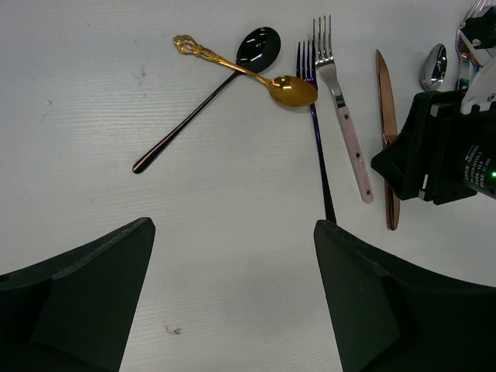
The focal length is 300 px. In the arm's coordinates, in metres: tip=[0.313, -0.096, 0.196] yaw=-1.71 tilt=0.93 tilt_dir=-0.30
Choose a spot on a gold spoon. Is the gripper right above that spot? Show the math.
Gold spoon: pixel (290, 91)
Spot straight below the gripper: (205, 212)
Offset right in the picture ~ 0.086 m
Offset up in the picture ~ 0.130 m
Picture right, in the arm's axes = (cos(yaw), sin(yaw)) = (cos(-1.71), sin(-1.71)) = (-0.139, -0.990)
Picture up, in the arm's axes = (-sin(yaw), cos(yaw)) = (0.990, -0.139)
Move = offset right * picture right + offset up * picture up = 0.086 * (-0.139, -0.990) + 0.130 * (0.990, -0.139) = (0.117, -0.103) m
Goal = tip + move = (0.313, -0.096) + (0.117, -0.103) = (0.430, -0.199) m
Distance to move = sqrt(0.117**2 + (-0.103)**2) = 0.156 m
Lined up (within 0.02 m)? 0.156 >= 0.02, so no
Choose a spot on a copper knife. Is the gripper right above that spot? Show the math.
Copper knife: pixel (386, 102)
Spot straight below the gripper: (205, 212)
Offset right in the picture ~ 0.211 m
Offset up in the picture ~ 0.130 m
Picture right, in the arm's axes = (cos(yaw), sin(yaw)) = (cos(-1.71), sin(-1.71)) = (-0.139, -0.990)
Picture up, in the arm's axes = (-sin(yaw), cos(yaw)) = (0.990, -0.139)
Move = offset right * picture right + offset up * picture up = 0.211 * (-0.139, -0.990) + 0.130 * (0.990, -0.139) = (0.099, -0.227) m
Goal = tip + move = (0.313, -0.096) + (0.099, -0.227) = (0.412, -0.323) m
Distance to move = sqrt(0.099**2 + (-0.227)**2) = 0.248 m
Lined up (within 0.02 m)? 0.248 >= 0.02, so no
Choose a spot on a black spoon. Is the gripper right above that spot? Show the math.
Black spoon: pixel (259, 49)
Spot straight below the gripper: (205, 212)
Offset right in the picture ~ 0.051 m
Offset up in the picture ~ 0.170 m
Picture right, in the arm's axes = (cos(yaw), sin(yaw)) = (cos(-1.71), sin(-1.71)) = (-0.139, -0.990)
Picture up, in the arm's axes = (-sin(yaw), cos(yaw)) = (0.990, -0.139)
Move = offset right * picture right + offset up * picture up = 0.051 * (-0.139, -0.990) + 0.170 * (0.990, -0.139) = (0.161, -0.074) m
Goal = tip + move = (0.313, -0.096) + (0.161, -0.074) = (0.474, -0.170) m
Distance to move = sqrt(0.161**2 + (-0.074)**2) = 0.177 m
Lined up (within 0.02 m)? 0.177 >= 0.02, so no
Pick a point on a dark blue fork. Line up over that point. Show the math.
Dark blue fork: pixel (307, 74)
Spot straight below the gripper: (205, 212)
Offset right in the picture ~ 0.110 m
Offset up in the picture ~ 0.155 m
Picture right, in the arm's axes = (cos(yaw), sin(yaw)) = (cos(-1.71), sin(-1.71)) = (-0.139, -0.990)
Picture up, in the arm's axes = (-sin(yaw), cos(yaw)) = (0.990, -0.139)
Move = offset right * picture right + offset up * picture up = 0.110 * (-0.139, -0.990) + 0.155 * (0.990, -0.139) = (0.138, -0.130) m
Goal = tip + move = (0.313, -0.096) + (0.138, -0.130) = (0.451, -0.226) m
Distance to move = sqrt(0.138**2 + (-0.130)**2) = 0.190 m
Lined up already (within 0.02 m)? 0.190 >= 0.02, so no
